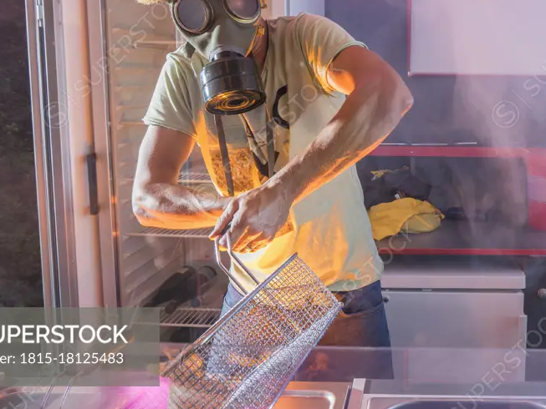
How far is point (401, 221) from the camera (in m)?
2.695
